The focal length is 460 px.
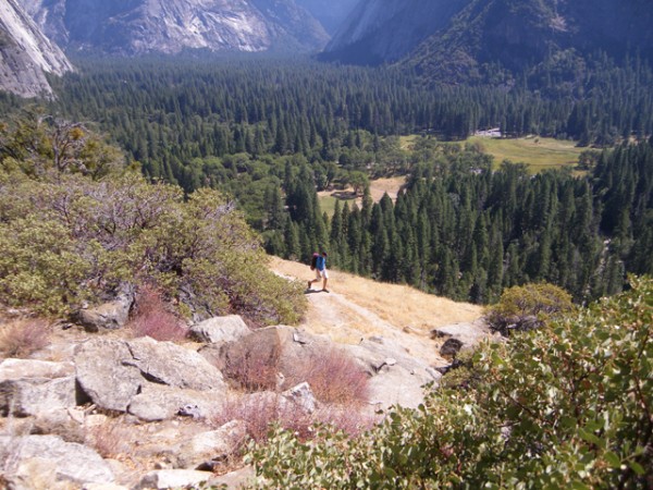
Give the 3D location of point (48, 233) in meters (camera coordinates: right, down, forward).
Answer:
(-7.72, -0.32, 12.84)

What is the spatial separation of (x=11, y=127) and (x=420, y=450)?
139 ft

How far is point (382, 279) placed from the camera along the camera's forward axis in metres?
74.9

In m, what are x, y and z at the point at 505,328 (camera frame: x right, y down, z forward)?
(9.36, 4.35, 24.20)

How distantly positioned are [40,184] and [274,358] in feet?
36.4

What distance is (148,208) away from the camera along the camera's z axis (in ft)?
52.0

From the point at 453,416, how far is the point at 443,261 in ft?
228

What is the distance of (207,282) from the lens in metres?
15.1

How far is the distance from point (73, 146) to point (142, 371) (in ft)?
92.1

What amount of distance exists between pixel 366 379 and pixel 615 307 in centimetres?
881

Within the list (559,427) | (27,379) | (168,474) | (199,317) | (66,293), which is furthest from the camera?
(199,317)

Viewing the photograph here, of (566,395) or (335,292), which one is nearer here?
(566,395)

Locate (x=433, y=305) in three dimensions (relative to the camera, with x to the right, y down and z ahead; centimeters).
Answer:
(670, 378, 2894)

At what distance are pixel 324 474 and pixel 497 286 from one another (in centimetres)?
6930

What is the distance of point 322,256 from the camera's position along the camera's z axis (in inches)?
931

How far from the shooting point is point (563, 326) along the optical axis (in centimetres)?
424

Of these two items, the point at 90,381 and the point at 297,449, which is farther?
the point at 90,381

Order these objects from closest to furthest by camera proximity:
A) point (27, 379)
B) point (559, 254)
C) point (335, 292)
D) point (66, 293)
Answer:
1. point (27, 379)
2. point (66, 293)
3. point (335, 292)
4. point (559, 254)

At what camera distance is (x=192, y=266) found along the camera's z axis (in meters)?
14.8

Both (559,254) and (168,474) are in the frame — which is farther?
(559,254)

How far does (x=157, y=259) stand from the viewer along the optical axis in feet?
49.4

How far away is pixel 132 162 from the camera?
1500 inches

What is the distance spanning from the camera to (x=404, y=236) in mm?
77312
